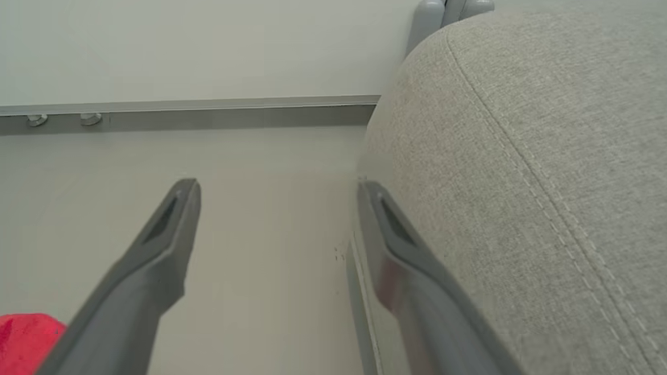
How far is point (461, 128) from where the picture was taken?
238 mm

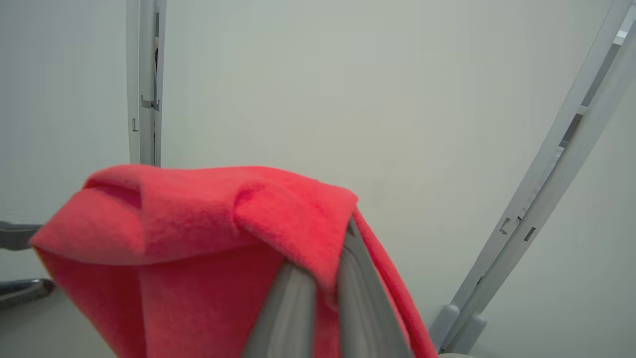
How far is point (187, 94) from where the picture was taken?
663 mm

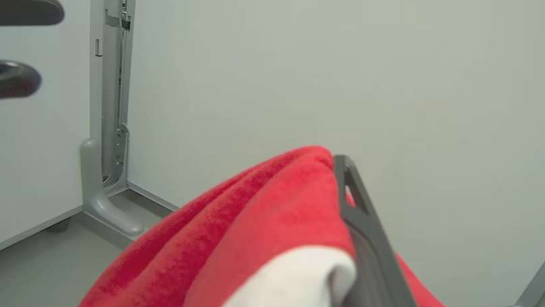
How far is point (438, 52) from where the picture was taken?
489 mm

